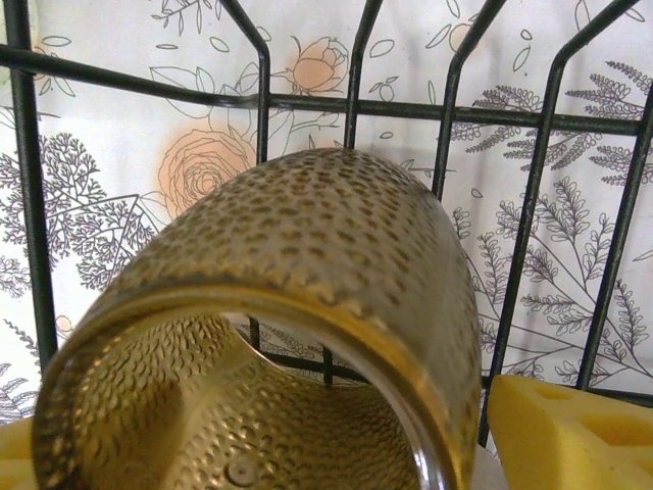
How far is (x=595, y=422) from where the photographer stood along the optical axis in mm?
71

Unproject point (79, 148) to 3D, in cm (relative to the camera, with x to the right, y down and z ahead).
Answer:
(-9.5, -3.6, 14.9)

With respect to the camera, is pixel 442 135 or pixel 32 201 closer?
pixel 32 201

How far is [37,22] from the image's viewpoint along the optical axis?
0.462ft

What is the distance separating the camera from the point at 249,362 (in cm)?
12.1

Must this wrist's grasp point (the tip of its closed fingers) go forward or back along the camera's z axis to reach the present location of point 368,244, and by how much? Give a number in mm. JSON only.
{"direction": "back", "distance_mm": 27}

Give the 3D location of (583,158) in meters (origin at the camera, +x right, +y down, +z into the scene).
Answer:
(0.082, -0.028, 0.128)

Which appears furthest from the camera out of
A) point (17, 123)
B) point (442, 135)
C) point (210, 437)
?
point (442, 135)

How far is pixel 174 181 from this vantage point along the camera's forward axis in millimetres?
147

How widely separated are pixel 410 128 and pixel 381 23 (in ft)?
0.11

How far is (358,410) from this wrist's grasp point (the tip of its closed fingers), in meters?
0.03

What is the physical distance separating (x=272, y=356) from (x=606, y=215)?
5.02 inches

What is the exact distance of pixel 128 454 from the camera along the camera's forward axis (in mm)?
71

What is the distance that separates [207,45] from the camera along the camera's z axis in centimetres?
13.5

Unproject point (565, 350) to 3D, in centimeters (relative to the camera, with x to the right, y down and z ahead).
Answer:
(8.5, 3.8, 14.2)

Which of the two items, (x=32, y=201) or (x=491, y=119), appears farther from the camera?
(x=491, y=119)

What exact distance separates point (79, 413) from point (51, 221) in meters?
0.12

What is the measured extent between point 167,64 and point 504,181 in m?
0.12

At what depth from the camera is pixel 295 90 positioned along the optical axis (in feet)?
0.44

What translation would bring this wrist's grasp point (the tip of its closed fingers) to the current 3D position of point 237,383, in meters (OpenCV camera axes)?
(-0.028, 0.004, 0.021)

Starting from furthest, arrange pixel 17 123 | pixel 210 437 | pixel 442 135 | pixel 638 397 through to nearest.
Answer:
pixel 638 397 → pixel 442 135 → pixel 210 437 → pixel 17 123

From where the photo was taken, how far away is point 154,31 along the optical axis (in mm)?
136

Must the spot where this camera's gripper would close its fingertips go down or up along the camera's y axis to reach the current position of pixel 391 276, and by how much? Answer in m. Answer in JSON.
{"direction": "up", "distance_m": 0.031}

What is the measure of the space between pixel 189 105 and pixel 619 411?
14.7 cm

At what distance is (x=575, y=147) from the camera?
0.13m

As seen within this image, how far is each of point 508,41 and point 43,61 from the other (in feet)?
0.41
